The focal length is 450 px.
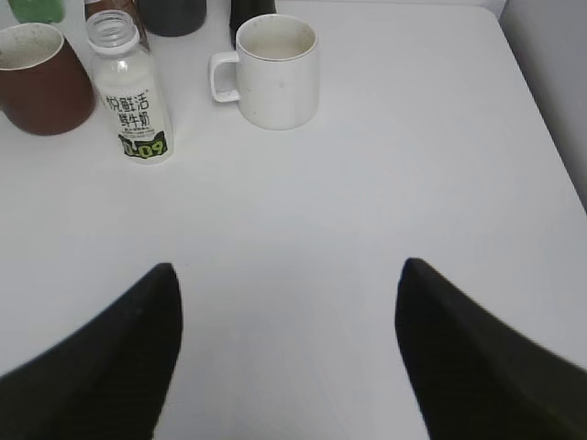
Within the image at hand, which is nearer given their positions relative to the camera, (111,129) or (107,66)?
(107,66)

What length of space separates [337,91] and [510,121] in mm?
193

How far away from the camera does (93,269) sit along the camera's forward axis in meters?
0.38

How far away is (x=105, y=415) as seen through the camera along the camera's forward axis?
75 millimetres

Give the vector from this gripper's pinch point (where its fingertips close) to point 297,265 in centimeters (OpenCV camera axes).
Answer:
(0.3, 2.8, 26.7)

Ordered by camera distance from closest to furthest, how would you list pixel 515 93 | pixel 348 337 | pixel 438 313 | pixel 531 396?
pixel 531 396, pixel 438 313, pixel 348 337, pixel 515 93

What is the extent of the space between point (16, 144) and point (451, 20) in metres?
0.55

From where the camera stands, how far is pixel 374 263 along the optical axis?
39.0 cm

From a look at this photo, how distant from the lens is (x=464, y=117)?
0.50 m

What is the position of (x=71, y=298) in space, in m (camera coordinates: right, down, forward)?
(-0.181, 0.077, 0.367)

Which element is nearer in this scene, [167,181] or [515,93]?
[167,181]

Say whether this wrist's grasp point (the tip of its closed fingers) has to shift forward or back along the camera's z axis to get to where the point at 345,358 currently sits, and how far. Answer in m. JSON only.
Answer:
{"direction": "forward", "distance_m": 0.221}

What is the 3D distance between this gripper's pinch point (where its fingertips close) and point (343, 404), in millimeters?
237

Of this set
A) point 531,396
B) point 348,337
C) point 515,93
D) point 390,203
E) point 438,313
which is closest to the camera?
point 531,396

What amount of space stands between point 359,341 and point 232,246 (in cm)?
13.5

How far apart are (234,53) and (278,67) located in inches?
1.97

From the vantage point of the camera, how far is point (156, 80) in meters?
0.40

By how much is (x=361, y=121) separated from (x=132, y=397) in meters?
0.44

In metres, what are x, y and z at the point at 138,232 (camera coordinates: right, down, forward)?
(-0.140, 0.026, 0.405)

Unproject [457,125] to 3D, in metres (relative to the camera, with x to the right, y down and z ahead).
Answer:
(0.175, -0.085, 0.491)

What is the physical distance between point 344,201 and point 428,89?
19.4 centimetres

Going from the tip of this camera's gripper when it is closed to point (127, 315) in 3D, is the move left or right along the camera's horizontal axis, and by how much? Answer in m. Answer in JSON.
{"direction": "left", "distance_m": 0.032}

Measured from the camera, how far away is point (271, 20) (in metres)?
0.47

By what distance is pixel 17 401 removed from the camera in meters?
0.06

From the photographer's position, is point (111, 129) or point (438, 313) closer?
point (438, 313)

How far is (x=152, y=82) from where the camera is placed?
0.39 metres

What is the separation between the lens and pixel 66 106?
0.45 meters
